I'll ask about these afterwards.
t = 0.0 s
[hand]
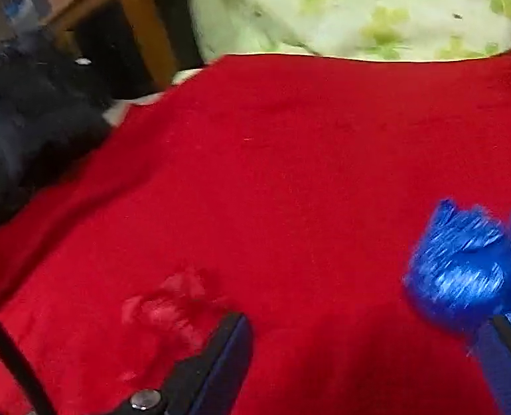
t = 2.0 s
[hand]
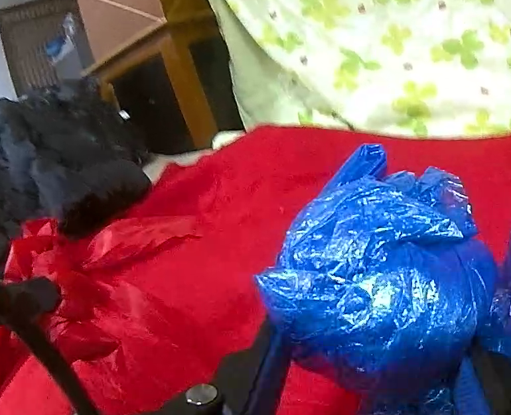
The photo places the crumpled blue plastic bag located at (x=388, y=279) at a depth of 91 millimetres.
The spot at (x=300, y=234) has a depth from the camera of 111 millimetres.
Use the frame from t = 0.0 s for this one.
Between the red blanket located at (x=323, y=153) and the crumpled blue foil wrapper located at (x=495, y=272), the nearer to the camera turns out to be the crumpled blue foil wrapper.
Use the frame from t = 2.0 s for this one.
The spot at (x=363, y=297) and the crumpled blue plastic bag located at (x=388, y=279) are 8 millimetres apart.
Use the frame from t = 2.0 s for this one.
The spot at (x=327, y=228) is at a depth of 107 millimetres.
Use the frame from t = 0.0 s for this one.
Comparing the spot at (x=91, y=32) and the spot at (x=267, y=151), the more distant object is the spot at (x=91, y=32).
